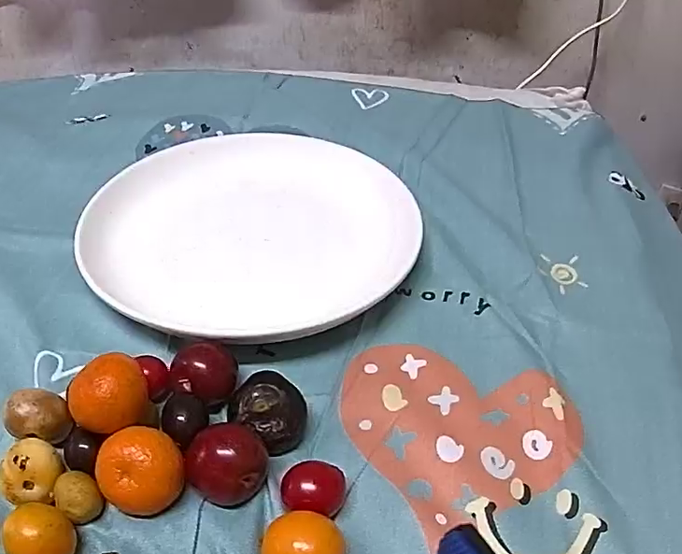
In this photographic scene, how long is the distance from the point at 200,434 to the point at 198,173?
28.1cm

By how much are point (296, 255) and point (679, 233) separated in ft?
1.26

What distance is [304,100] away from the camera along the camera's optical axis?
0.63m

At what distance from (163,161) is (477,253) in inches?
10.80

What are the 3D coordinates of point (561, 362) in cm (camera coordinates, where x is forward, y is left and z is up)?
(35.7, -14.7, -5.0)

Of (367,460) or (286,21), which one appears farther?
(286,21)

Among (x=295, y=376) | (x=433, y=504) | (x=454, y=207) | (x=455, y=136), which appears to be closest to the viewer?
(x=433, y=504)

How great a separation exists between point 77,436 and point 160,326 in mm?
84

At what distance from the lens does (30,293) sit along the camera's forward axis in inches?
15.12

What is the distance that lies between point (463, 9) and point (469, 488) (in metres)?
1.03

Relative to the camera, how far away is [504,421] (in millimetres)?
326

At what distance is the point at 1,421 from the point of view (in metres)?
0.30

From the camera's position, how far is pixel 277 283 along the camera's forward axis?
1.316 ft

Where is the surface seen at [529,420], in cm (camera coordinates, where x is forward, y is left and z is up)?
(32.5, -11.6, -8.0)

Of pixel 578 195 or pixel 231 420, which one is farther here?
pixel 578 195

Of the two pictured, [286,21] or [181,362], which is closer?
[181,362]

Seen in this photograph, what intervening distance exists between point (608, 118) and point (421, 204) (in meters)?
0.91

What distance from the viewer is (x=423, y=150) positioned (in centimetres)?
55.0

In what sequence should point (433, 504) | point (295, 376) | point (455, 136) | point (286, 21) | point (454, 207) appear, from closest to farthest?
point (433, 504), point (295, 376), point (454, 207), point (455, 136), point (286, 21)

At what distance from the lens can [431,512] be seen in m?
0.28

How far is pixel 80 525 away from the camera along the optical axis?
255mm

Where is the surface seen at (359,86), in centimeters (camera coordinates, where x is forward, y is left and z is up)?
(67.6, -3.0, 23.1)

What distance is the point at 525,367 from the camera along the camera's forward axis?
350mm
